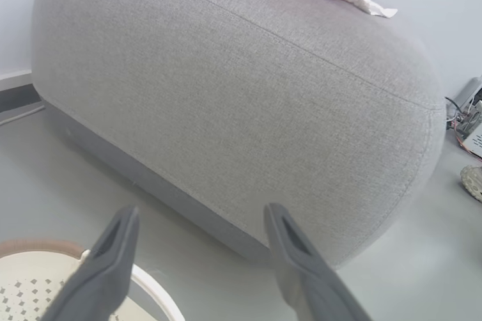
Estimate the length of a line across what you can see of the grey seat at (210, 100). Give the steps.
True size ≈ 52.2 cm
Endpoints: (31, 39), (430, 176)
Size in the image = √((430 − 31)² + (176 − 39)²) = 422 px
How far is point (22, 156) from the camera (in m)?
0.54
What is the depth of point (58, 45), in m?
0.41
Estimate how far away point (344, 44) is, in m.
0.31
